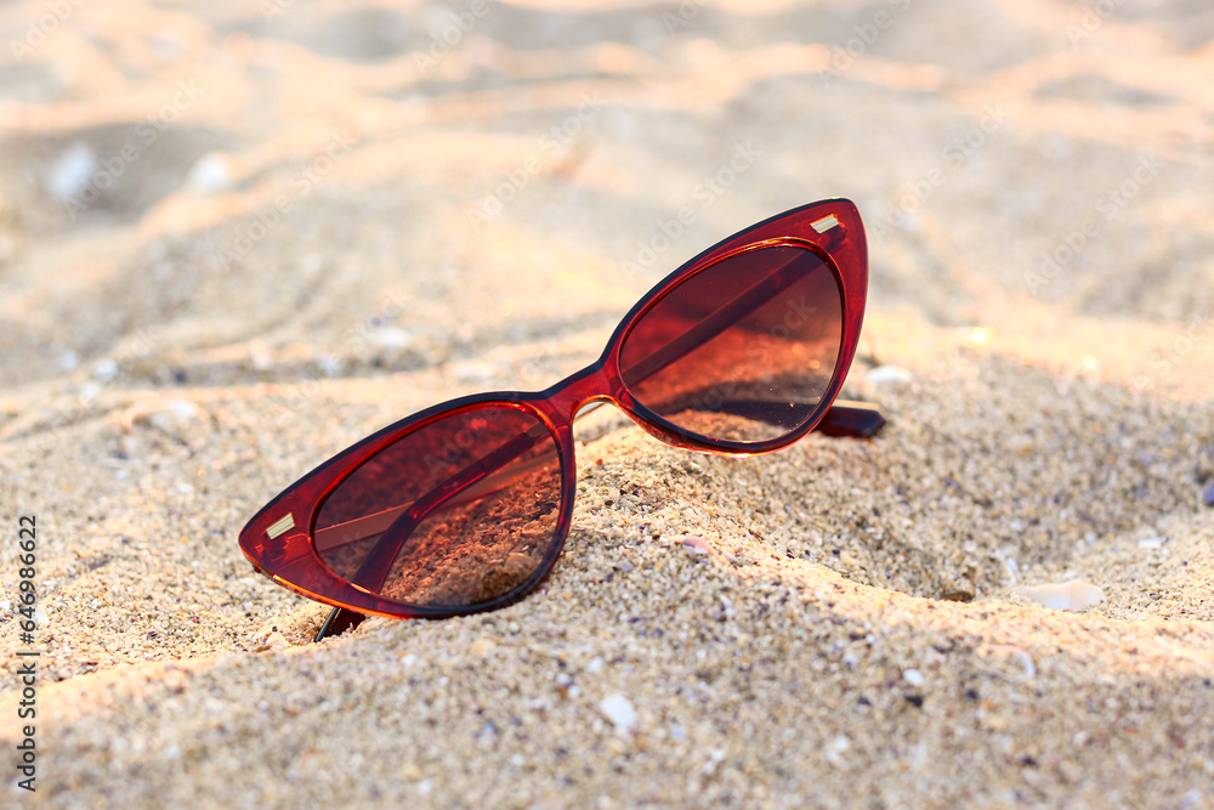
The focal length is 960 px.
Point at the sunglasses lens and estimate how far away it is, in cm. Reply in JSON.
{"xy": [448, 511], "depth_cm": 19.5}
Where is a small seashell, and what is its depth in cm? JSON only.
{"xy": [1065, 595], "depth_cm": 20.3}
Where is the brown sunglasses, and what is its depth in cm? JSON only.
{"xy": [517, 447], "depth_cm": 20.1}
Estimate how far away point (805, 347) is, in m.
0.225
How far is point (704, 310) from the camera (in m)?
0.218
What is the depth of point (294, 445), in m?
0.266
